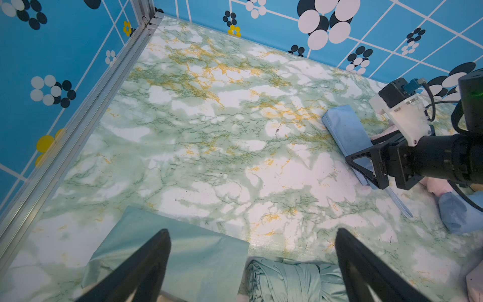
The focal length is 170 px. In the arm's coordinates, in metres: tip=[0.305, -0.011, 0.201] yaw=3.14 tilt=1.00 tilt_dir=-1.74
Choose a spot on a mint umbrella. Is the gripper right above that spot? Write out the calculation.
Mint umbrella: at (285, 282)
Spot straight below the gripper: (221, 241)
Offset right in the picture ≈ 0.084 m
Offset up in the picture ≈ -0.045 m
Picture right, in the arm's axes = (cos(yaw), sin(yaw)) = (cos(3.14), sin(3.14)) = (-1.000, 0.002)
Picture up, in the arm's axes = (-sin(yaw), cos(yaw)) = (-0.002, -1.000)
Move = offset right * picture right + offset up * picture up = 0.084 * (-1.000, 0.002) + (-0.045) * (-0.002, -1.000) = (-0.084, 0.045) m
New position = tip + move = (0.305, -0.011) + (-0.084, 0.045) = (0.221, 0.034) m
Length of the move = sqrt((-0.084)^2 + 0.045^2) = 0.095 m
Lined up (within 0.02 m)? 0.095 >= 0.02, so no
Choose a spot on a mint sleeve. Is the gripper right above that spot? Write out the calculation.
Mint sleeve: at (206, 259)
Spot straight below the gripper: (221, 241)
Offset right in the picture ≈ -0.018 m
Offset up in the picture ≈ -0.019 m
Picture right, in the arm's axes = (cos(yaw), sin(yaw)) = (cos(3.14), sin(3.14)) = (-1.000, 0.002)
Picture up, in the arm's axes = (-sin(yaw), cos(yaw)) = (-0.002, -1.000)
Move = offset right * picture right + offset up * picture up = -0.018 * (-1.000, 0.002) + (-0.019) * (-0.002, -1.000) = (0.018, 0.019) m
New position = tip + move = (0.305, -0.011) + (0.018, 0.019) = (0.323, 0.008) m
Length of the move = sqrt(0.018^2 + 0.019^2) = 0.026 m
Lined up (within 0.02 m)? 0.026 >= 0.02, so no
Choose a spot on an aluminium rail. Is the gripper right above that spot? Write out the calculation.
Aluminium rail: at (65, 136)
Spot straight below the gripper: (221, 241)
Offset right in the picture ≈ -0.287 m
Offset up in the picture ≈ 0.159 m
Picture right, in the arm's axes = (cos(yaw), sin(yaw)) = (cos(3.14), sin(3.14)) = (-1.000, 0.002)
Picture up, in the arm's axes = (-sin(yaw), cos(yaw)) = (-0.002, -1.000)
Move = offset right * picture right + offset up * picture up = -0.287 * (-1.000, 0.002) + 0.159 * (-0.002, -1.000) = (0.287, -0.160) m
New position = tip + move = (0.305, -0.011) + (0.287, -0.160) = (0.592, -0.171) m
Length of the move = sqrt(0.287^2 + (-0.160)^2) = 0.329 m
Lined up (within 0.02 m)? 0.329 >= 0.02, so no
